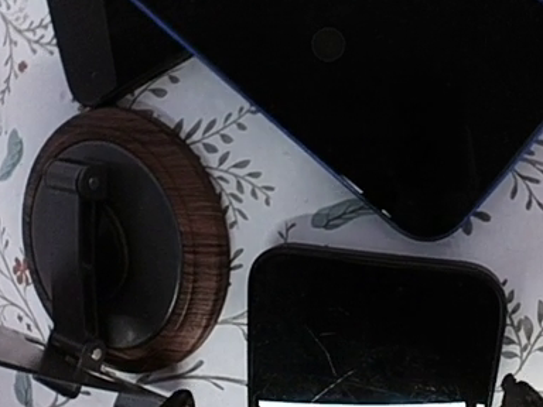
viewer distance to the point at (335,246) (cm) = 14
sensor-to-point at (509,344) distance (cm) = 12
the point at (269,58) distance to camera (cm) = 12
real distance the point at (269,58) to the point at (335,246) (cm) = 6
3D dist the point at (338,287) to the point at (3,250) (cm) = 15
